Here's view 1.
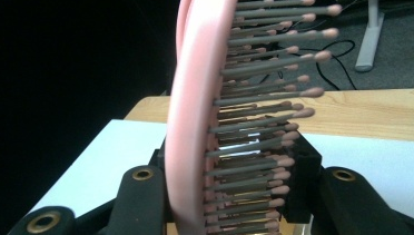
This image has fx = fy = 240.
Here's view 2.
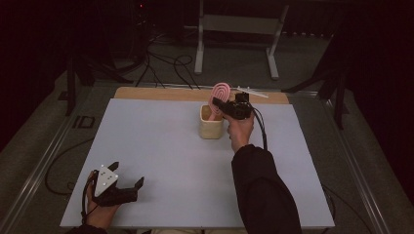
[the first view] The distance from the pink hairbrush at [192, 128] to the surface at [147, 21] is 1337 millimetres.
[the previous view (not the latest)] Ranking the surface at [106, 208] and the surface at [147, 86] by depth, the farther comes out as the surface at [147, 86].
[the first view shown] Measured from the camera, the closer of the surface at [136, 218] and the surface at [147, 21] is the surface at [136, 218].
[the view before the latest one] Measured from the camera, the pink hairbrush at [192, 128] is 57 millimetres away.
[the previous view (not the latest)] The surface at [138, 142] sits 424 millimetres from the camera.
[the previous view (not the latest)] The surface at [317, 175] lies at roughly 75 millimetres from the camera.
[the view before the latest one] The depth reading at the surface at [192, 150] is 59 millimetres.
